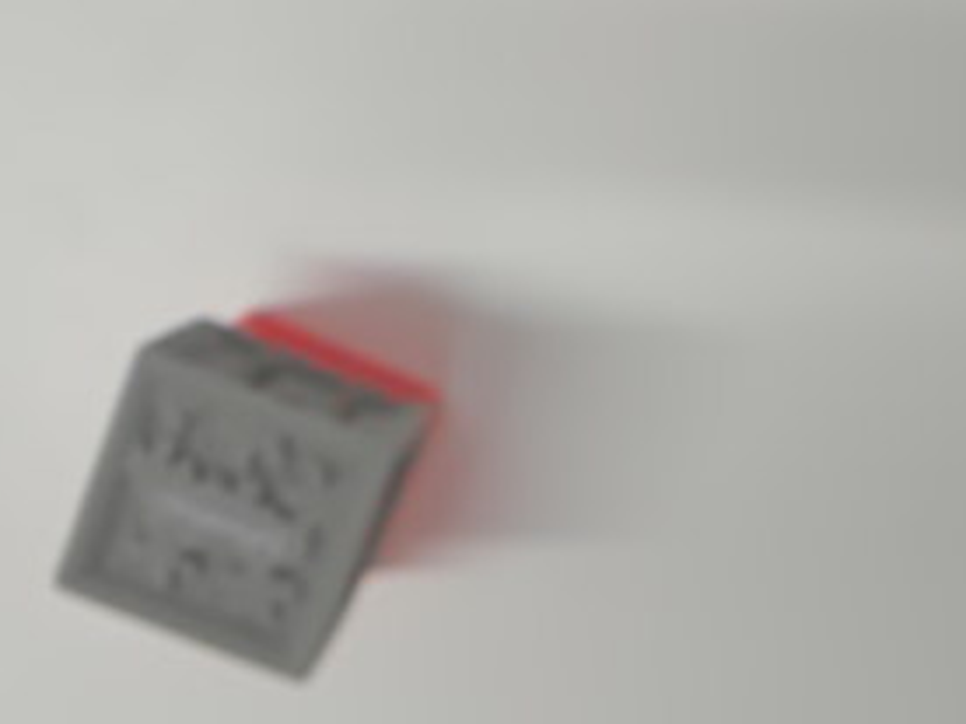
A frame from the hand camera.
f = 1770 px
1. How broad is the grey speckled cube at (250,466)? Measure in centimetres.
It measures about 5.6 centimetres.
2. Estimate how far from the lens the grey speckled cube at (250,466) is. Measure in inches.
The grey speckled cube at (250,466) sits about 14.0 inches away.
